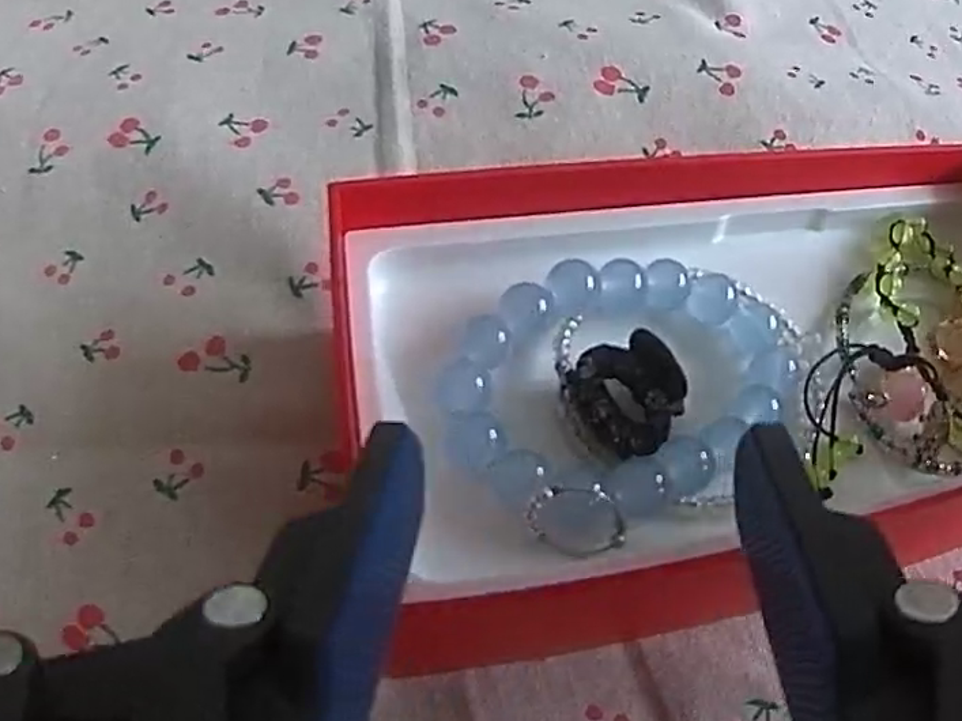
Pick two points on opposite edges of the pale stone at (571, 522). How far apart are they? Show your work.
Physical size ≈ 1.6 cm
Edge pixels: (531, 522), (622, 522)
Size in the image = 622 - 531 = 91 px
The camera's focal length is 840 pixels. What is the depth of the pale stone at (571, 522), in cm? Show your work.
Depth = focal length × physical size / size in the image = 840 × 1.6 / 91 = 14.8 cm
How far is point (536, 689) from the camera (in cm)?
15.7
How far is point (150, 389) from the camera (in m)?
0.183
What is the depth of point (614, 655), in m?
0.165
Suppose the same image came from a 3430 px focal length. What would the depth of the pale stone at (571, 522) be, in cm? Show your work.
Depth = focal length × physical size / size in the image = 3430 × 1.6 / 91 = 60.3 cm
